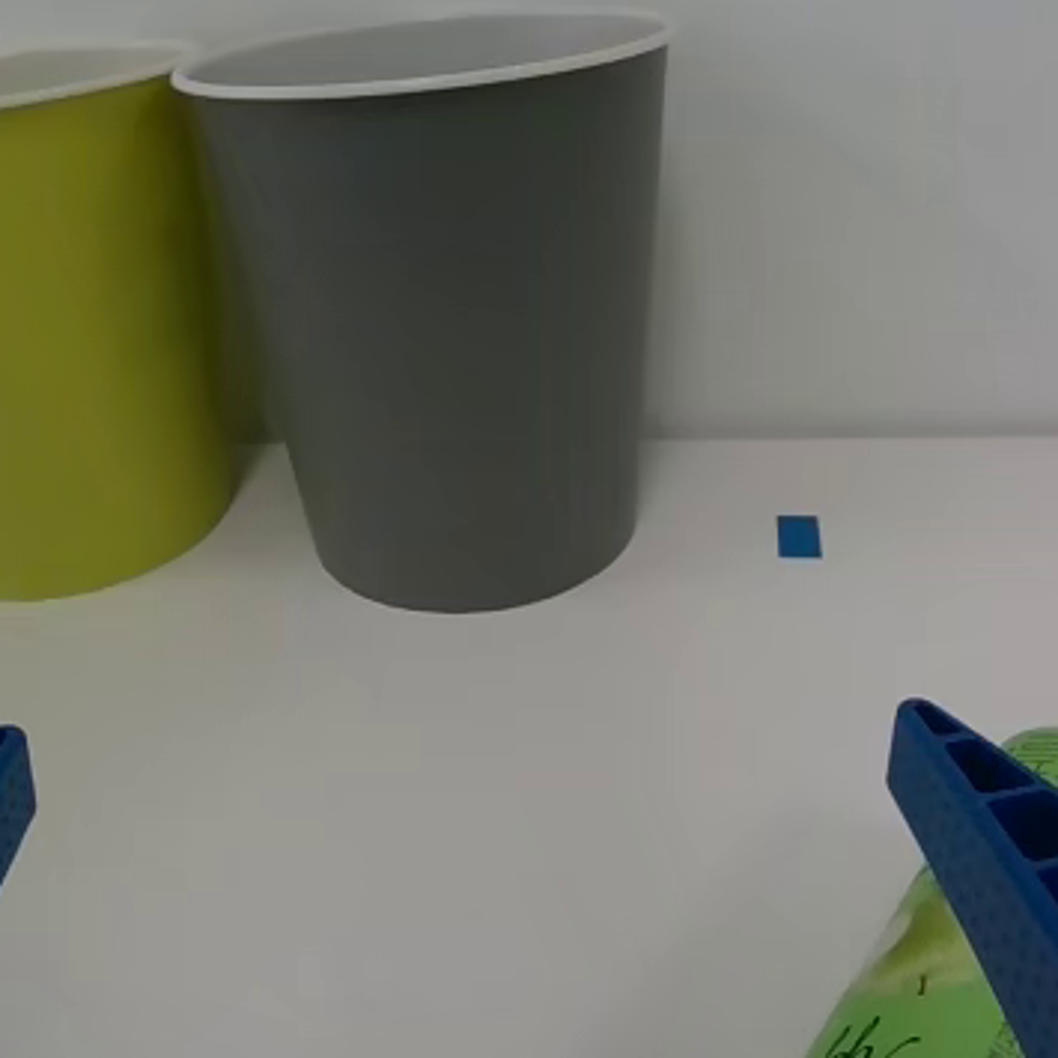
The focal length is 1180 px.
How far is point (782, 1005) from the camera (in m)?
0.323
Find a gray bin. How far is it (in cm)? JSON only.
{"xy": [451, 284], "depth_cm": 43.7}
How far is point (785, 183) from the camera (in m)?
0.591
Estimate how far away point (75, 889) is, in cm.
38.5
